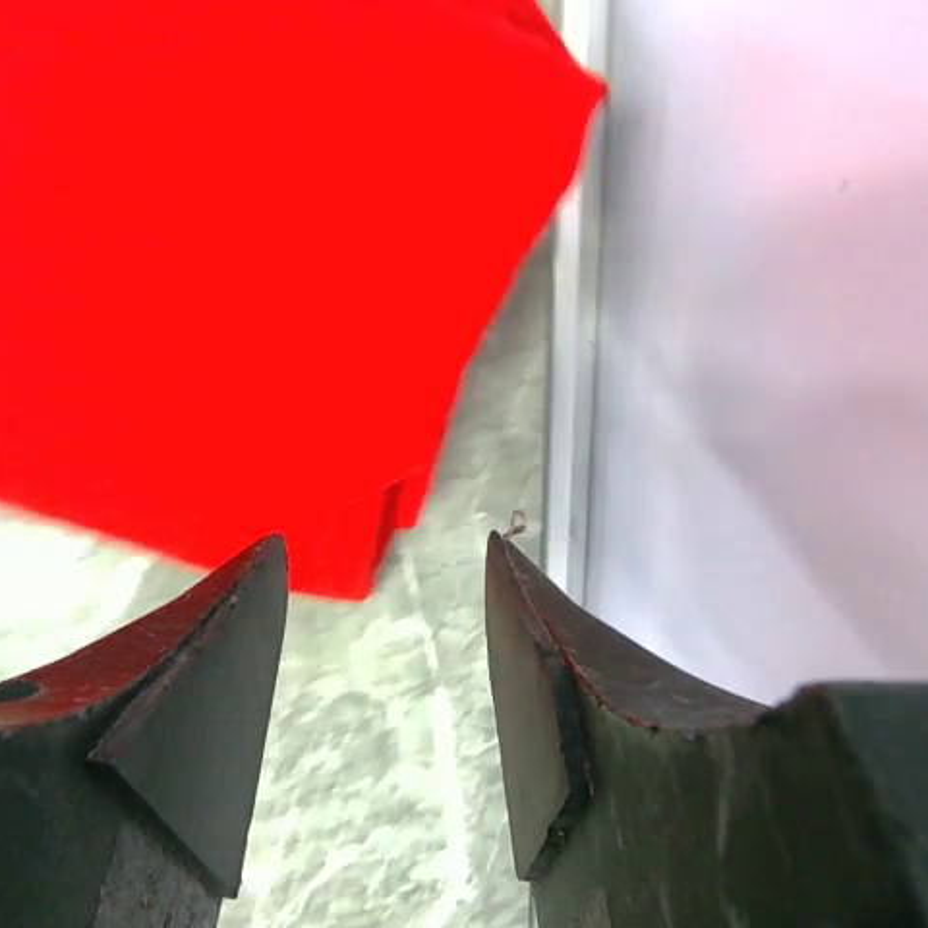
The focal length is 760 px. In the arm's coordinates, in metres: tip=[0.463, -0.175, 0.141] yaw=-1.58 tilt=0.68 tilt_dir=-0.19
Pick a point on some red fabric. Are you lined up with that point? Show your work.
Red fabric: pixel (151, 271)
Where the gripper would land, going straight down: (354, 462)
Offset right in the picture: about -0.059 m
Offset up in the picture: about 0.057 m
Picture right, in the arm's axes = (cos(yaw), sin(yaw)) = (cos(-1.58), sin(-1.58)) = (-0.009, -1.000)
Picture up, in the arm's axes = (-sin(yaw), cos(yaw)) = (1.000, -0.009)
Move = offset right * picture right + offset up * picture up = -0.059 * (-0.009, -1.000) + 0.057 * (1.000, -0.009) = (0.058, 0.058) m
Goal = tip + move = (0.463, -0.175) + (0.058, 0.058) = (0.521, -0.117) m
Length of the move = sqrt(0.058^2 + 0.058^2) = 0.082 m
Lined up (within 0.02 m)? 0.082 >= 0.02, so no
